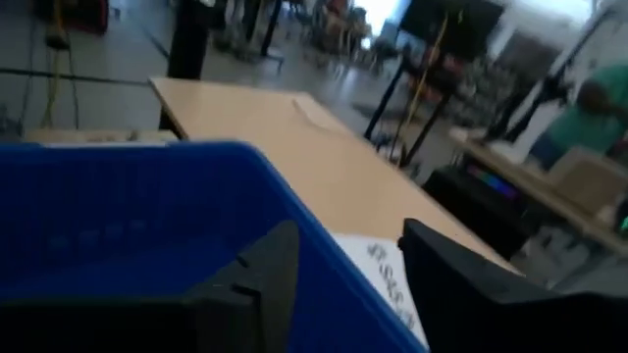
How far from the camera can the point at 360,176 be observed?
3.539ft

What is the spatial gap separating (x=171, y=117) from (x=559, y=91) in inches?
109.96

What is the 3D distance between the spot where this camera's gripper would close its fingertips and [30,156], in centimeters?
42.4

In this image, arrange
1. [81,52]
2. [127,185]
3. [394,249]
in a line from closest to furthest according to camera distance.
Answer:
[127,185], [394,249], [81,52]

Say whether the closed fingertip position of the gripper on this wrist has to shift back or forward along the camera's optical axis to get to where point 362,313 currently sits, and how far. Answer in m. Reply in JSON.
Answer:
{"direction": "forward", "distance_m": 0.259}

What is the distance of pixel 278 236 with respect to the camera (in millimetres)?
87

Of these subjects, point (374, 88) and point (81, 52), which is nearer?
point (81, 52)

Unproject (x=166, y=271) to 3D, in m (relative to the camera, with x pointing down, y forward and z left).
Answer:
(0.150, 0.513, 0.242)

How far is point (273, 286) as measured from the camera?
2.70 inches

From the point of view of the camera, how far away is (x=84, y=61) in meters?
2.396

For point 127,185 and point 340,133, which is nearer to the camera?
point 127,185

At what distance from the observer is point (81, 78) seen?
2.206 meters

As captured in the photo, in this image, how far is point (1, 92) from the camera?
5.895 feet

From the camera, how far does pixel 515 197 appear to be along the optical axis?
205.9 centimetres

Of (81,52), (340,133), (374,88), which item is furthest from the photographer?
(374,88)

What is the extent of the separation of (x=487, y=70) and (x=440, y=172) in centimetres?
144.3

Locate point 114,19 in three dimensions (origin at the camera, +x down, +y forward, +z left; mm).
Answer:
(-1685, 3350, 2140)

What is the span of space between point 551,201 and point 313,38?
4.270 m

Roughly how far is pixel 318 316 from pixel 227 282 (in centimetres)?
39.5

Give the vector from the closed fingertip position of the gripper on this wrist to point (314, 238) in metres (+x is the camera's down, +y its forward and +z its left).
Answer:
(0.062, 0.314, 0.013)

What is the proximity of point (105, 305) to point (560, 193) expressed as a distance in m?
2.326

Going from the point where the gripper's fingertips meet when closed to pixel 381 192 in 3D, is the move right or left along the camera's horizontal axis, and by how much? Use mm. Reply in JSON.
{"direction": "right", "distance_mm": 201}

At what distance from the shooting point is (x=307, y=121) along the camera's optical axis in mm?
1307

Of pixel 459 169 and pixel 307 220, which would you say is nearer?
pixel 307 220

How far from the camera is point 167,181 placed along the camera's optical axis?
1.629 ft

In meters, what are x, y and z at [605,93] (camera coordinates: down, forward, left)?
(-0.585, 2.189, -2.002)

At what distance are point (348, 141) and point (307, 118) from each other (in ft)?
0.654
